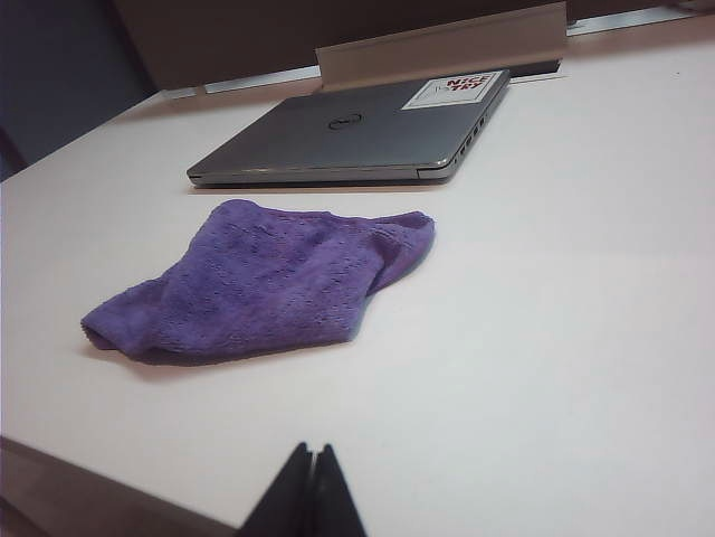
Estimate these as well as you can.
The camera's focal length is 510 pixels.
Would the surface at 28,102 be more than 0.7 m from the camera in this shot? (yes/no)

Yes

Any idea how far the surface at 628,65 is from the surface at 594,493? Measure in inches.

approx 19.4 in

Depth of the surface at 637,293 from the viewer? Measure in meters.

Roughly 0.282 m.

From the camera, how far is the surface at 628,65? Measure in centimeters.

Looks like 54.2 cm.

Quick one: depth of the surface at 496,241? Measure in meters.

Depth: 0.356 m.

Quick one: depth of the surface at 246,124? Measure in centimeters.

It's 75.7 cm away.

